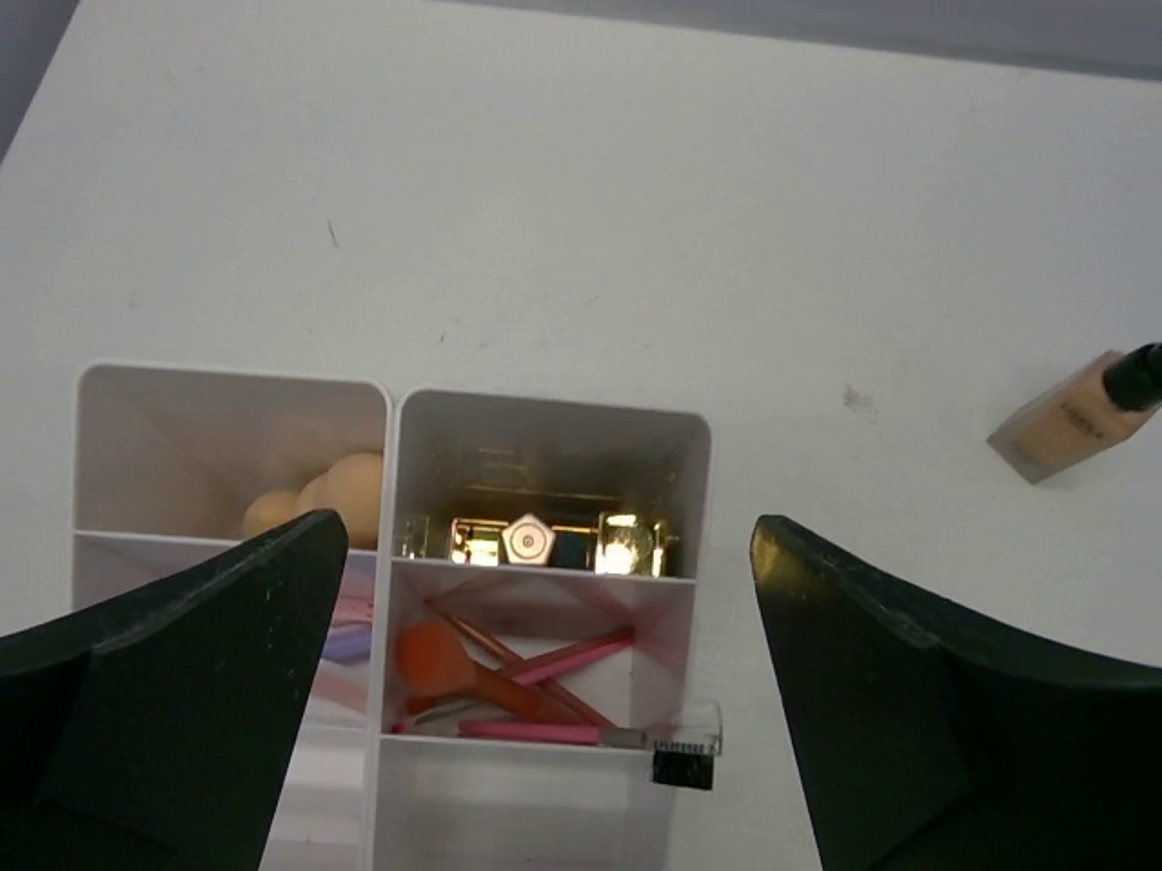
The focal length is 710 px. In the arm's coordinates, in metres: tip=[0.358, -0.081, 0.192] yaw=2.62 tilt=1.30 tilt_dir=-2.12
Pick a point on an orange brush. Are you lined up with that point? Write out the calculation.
Orange brush: pixel (433, 663)
Going straight down, the gripper lands at: (534, 644)
Error right in the image ≈ -0.033 m
Error up in the image ≈ -0.018 m
Image right, in the arm's axes = (cos(yaw), sin(yaw)) = (cos(2.62), sin(2.62)) = (-0.867, 0.498)
Image up, in the arm's axes = (-sin(yaw), cos(yaw)) = (-0.498, -0.867)
Move = error right × image right + error up × image up = -0.033 × (-0.867, 0.498) + (-0.018) × (-0.498, -0.867) = (0.038, -0.001) m
Target = tip + move = (0.358, -0.081) + (0.038, -0.001) = (0.396, -0.082) m
Distance to move = √(0.038² + (-0.001)²) = 0.038 m
Lined up (within 0.02 m)? 0.038 ≥ 0.02, so no
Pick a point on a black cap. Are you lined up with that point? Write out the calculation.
Black cap: pixel (1132, 381)
Going straight down, the gripper lands at: (534, 644)
Error right in the image ≈ 0.237 m
Error up in the image ≈ 0.093 m
Image right, in the arm's axes = (cos(yaw), sin(yaw)) = (cos(2.62), sin(2.62)) = (-0.867, 0.498)
Image up, in the arm's axes = (-sin(yaw), cos(yaw)) = (-0.498, -0.867)
Move = error right × image right + error up × image up = 0.237 × (-0.867, 0.498) + 0.093 × (-0.498, -0.867) = (-0.252, 0.037) m
Target = tip + move = (0.358, -0.081) + (-0.252, 0.037) = (0.106, -0.044) m
Distance to move = √((-0.252)² + 0.037²) = 0.255 m
Lined up (within 0.02 m)? 0.255 ≥ 0.02, so no
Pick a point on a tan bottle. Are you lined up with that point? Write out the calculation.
Tan bottle: pixel (1095, 409)
Going straight down, the gripper lands at: (534, 644)
Error right in the image ≈ 0.234 m
Error up in the image ≈ 0.090 m
Image right, in the arm's axes = (cos(yaw), sin(yaw)) = (cos(2.62), sin(2.62)) = (-0.867, 0.498)
Image up, in the arm's axes = (-sin(yaw), cos(yaw)) = (-0.498, -0.867)
Move = error right × image right + error up × image up = 0.234 × (-0.867, 0.498) + 0.090 × (-0.498, -0.867) = (-0.248, 0.039) m
Target = tip + move = (0.358, -0.081) + (-0.248, 0.039) = (0.110, -0.042) m
Distance to move = √((-0.248)² + 0.039²) = 0.251 m
Lined up (within 0.02 m)? 0.251 ≥ 0.02, so no
